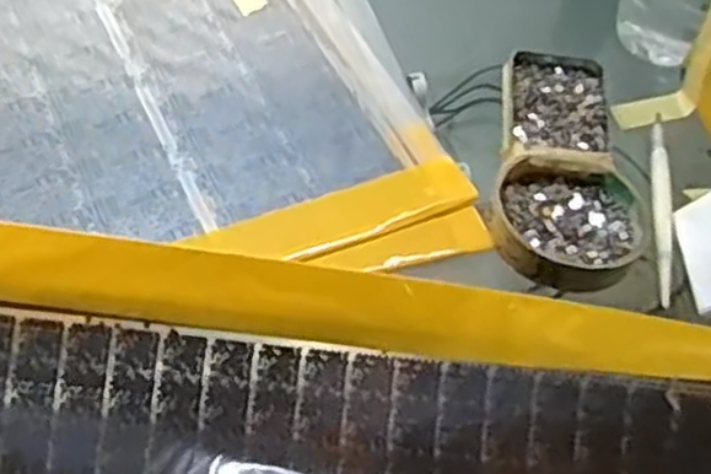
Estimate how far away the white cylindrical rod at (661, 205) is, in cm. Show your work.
Endpoints: (658, 122), (668, 310)
Real span ≈ 10.6 cm
Span in pixels = √((668 − 658)² + (310 − 122)²) = 188 px
Focal length ≈ 890 px
Distance = focal length × real span / span in pixels = 890 × 10.6 / 188 = 50.2 cm
